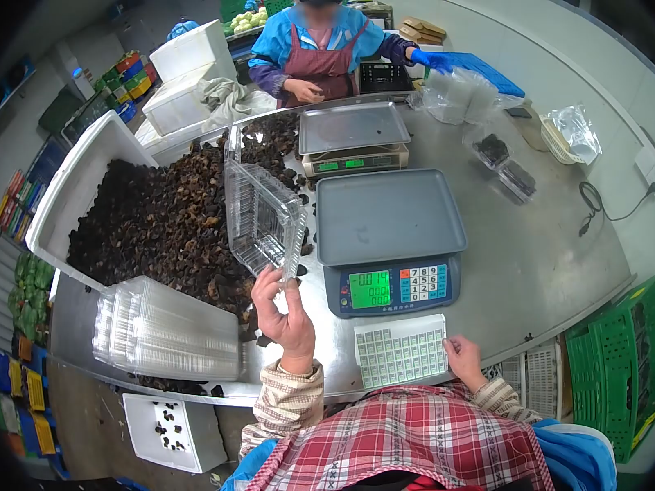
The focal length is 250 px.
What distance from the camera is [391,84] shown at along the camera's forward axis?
1.859 metres

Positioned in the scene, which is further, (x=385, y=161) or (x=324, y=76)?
(x=324, y=76)

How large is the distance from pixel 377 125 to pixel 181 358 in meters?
0.834

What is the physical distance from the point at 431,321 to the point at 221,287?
51.8 cm

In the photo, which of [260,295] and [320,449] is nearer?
[320,449]

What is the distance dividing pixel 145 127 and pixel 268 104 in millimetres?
1476

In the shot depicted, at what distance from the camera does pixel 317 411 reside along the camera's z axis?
0.361m

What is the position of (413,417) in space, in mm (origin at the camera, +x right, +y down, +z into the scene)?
(103, 211, 242)

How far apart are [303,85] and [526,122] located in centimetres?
112.5

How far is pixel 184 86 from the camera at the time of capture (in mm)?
1334

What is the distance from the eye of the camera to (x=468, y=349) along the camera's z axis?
45.1cm

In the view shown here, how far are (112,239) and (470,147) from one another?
1.366m

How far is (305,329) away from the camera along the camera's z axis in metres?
0.325

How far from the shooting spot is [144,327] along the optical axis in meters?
0.325

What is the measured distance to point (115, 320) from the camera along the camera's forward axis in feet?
1.173

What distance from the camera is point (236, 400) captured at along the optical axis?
52.7 cm

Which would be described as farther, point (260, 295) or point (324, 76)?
point (324, 76)

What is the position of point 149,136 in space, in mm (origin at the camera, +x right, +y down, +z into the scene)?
(-1636, -990, 1706)

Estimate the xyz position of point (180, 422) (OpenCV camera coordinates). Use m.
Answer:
(-0.952, 1.127, 1.097)

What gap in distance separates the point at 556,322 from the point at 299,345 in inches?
29.89

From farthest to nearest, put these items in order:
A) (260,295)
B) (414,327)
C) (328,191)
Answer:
1. (328,191)
2. (414,327)
3. (260,295)

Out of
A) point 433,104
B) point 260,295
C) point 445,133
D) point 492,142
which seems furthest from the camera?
point 445,133

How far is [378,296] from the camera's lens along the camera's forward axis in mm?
565
